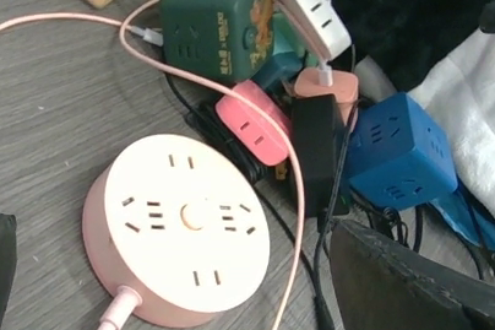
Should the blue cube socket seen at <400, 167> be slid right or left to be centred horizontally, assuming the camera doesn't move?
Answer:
left
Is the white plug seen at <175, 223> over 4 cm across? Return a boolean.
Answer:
true
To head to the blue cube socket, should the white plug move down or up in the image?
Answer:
up
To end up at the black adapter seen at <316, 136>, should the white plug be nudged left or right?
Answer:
right
